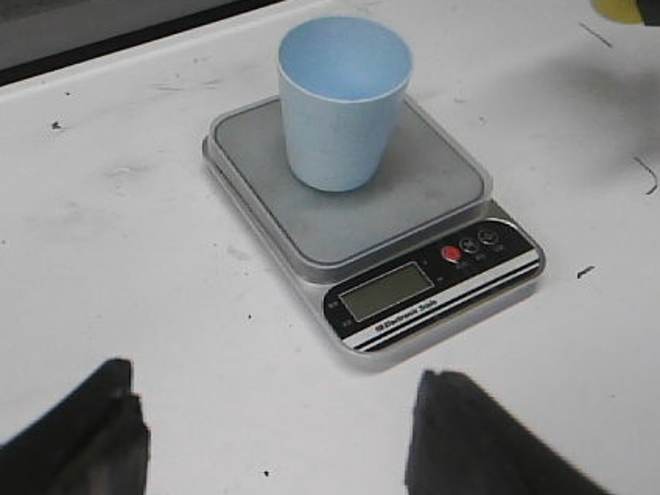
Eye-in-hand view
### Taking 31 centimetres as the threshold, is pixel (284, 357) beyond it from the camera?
yes

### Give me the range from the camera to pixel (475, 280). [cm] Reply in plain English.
The range from the camera to pixel (475, 280) is 45.5 centimetres.

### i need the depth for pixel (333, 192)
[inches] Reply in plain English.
The estimated depth of pixel (333, 192) from the camera is 18.4 inches.

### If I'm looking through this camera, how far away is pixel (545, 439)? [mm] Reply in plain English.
From the viewpoint of this photo, pixel (545, 439) is 415 millimetres away.

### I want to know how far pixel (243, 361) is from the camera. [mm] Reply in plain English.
Measured from the camera, pixel (243, 361) is 431 millimetres away.

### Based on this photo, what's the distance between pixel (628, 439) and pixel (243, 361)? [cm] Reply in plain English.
The 3D distance between pixel (628, 439) and pixel (243, 361) comes to 21.1 centimetres.

